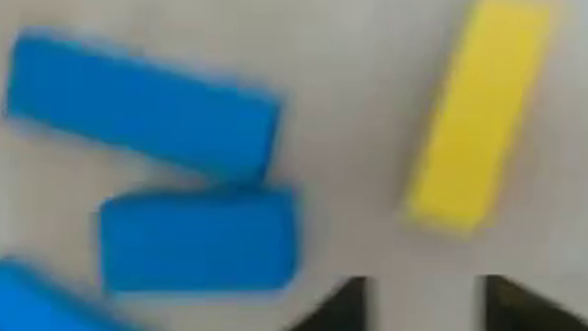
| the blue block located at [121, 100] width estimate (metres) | 0.030 |
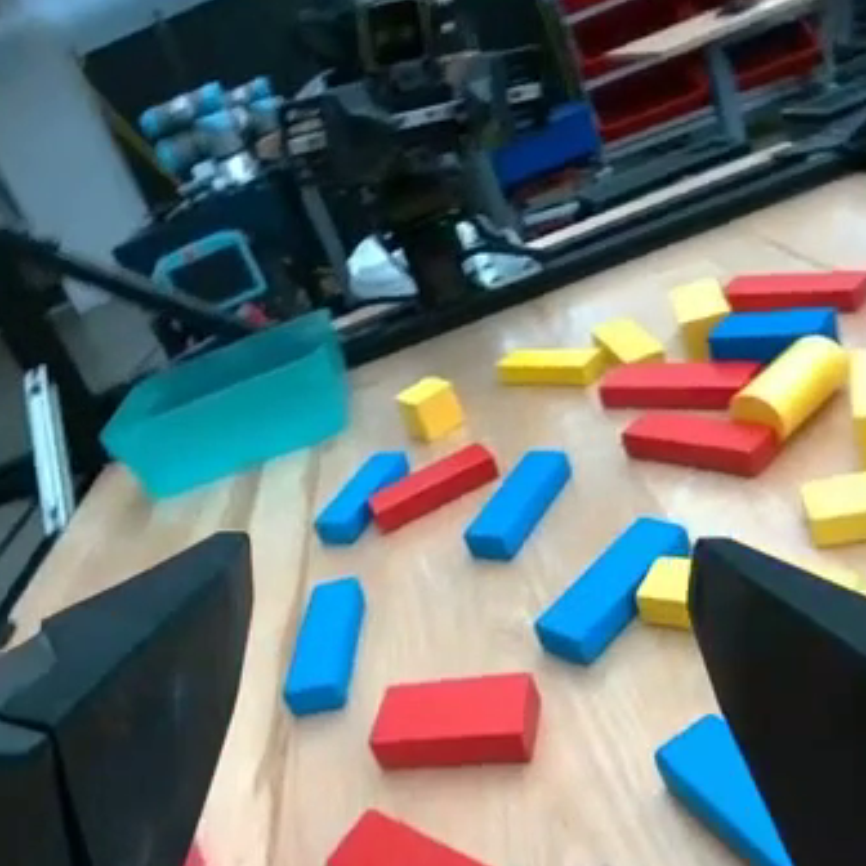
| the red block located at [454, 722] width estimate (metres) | 0.030 |
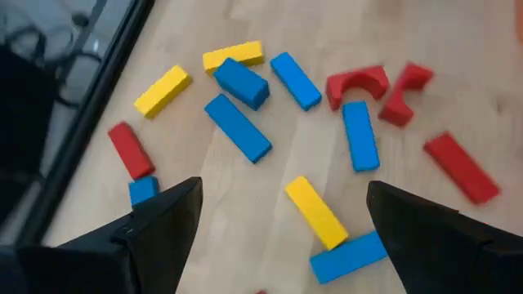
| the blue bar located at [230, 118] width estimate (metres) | 0.029 |
